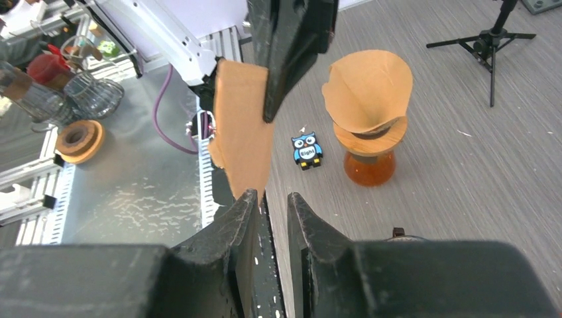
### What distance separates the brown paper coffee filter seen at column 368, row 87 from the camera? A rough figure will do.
around 380 mm

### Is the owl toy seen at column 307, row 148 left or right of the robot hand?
right

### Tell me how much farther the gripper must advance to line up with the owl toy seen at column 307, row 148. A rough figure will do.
around 292 mm

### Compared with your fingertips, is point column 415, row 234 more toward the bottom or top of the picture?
bottom

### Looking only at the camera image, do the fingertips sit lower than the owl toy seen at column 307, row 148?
yes

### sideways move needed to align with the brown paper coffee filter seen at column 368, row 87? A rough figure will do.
124 mm to the right

